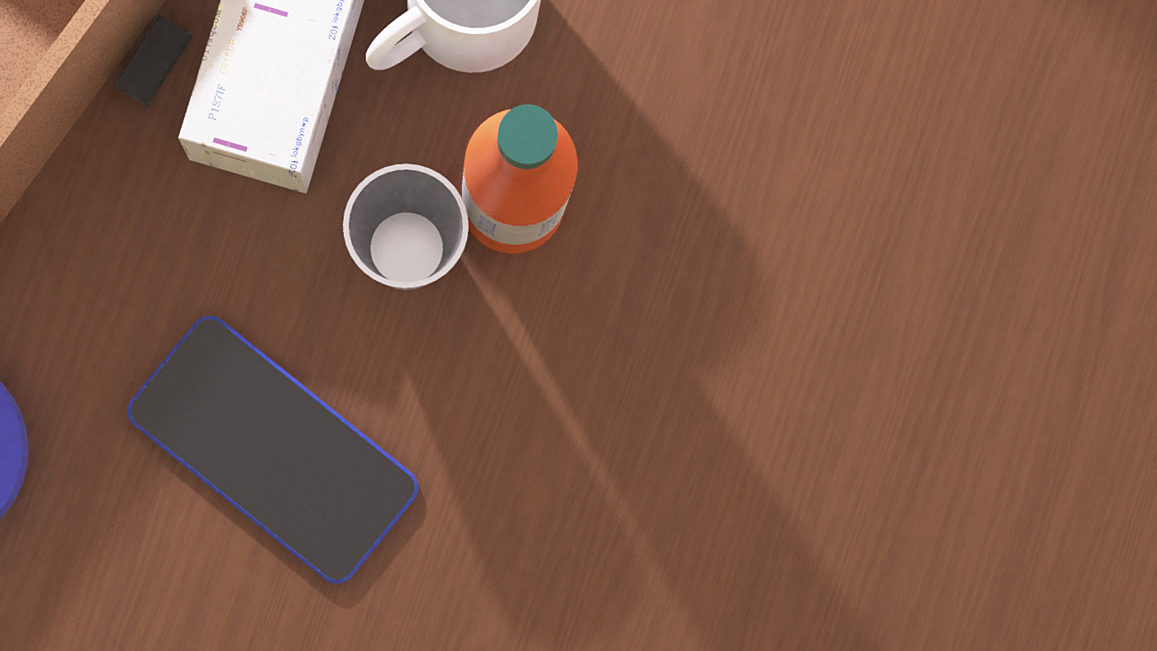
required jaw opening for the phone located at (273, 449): 8cm
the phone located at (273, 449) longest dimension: 16cm
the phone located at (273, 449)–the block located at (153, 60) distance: 23cm
